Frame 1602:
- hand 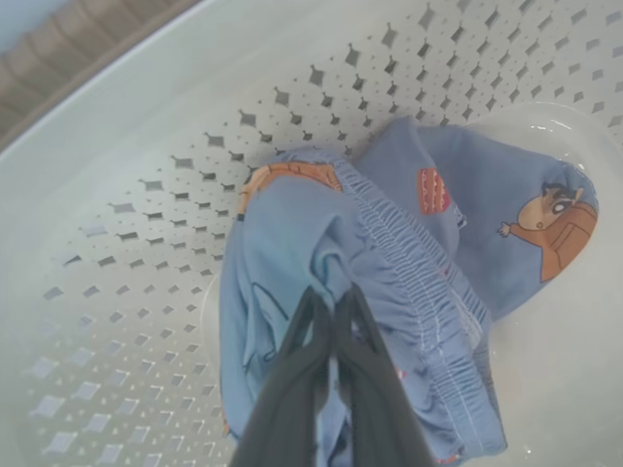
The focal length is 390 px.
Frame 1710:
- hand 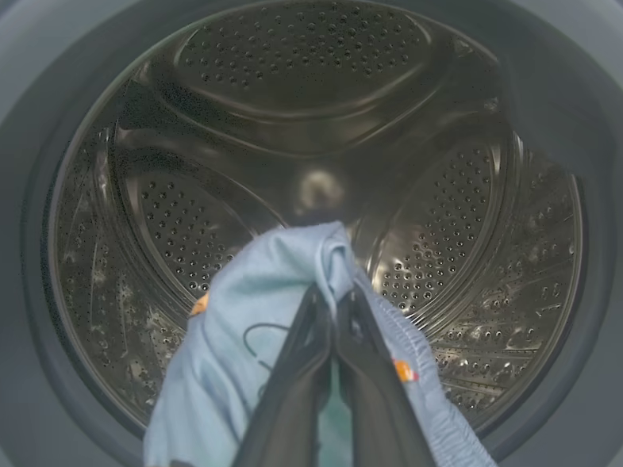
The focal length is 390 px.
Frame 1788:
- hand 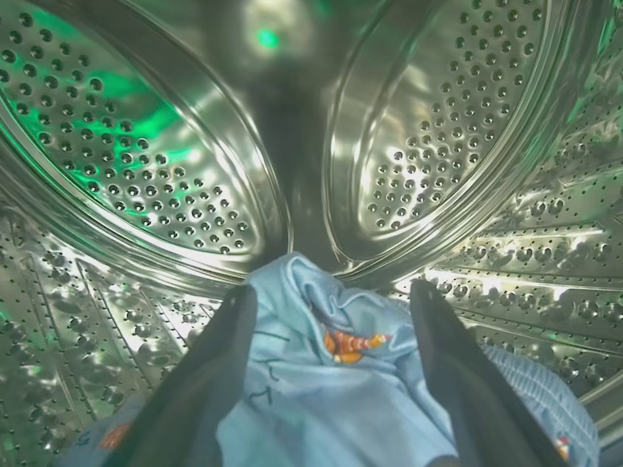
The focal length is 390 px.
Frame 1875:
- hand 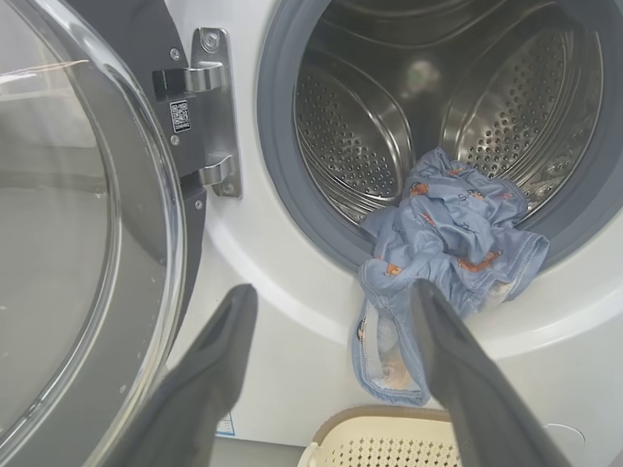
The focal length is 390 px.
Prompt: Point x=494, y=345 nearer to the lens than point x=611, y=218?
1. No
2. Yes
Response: 1.

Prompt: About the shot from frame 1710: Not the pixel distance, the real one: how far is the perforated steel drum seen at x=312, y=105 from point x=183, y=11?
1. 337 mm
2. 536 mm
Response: 1.

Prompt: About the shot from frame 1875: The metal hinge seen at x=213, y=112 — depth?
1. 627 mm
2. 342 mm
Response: 2.

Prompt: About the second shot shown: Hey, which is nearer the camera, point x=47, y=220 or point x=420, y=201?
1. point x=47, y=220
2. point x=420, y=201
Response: 1.

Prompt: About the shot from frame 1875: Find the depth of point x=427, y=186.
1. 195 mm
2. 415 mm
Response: 2.

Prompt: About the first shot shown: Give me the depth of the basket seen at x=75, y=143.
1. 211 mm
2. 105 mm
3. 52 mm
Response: 2.

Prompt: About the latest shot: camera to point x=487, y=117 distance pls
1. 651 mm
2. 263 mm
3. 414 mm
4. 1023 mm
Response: 1.

